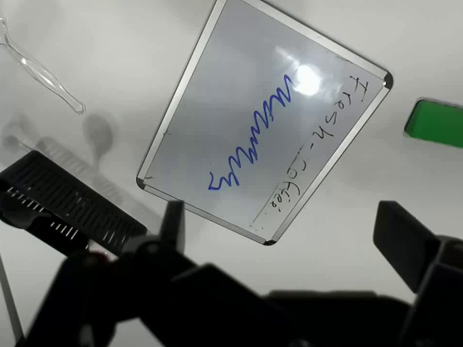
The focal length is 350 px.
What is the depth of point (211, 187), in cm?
62.8
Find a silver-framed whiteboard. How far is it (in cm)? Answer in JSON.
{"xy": [279, 94], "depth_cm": 54.5}
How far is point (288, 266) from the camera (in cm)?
69.6
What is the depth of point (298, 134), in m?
0.571
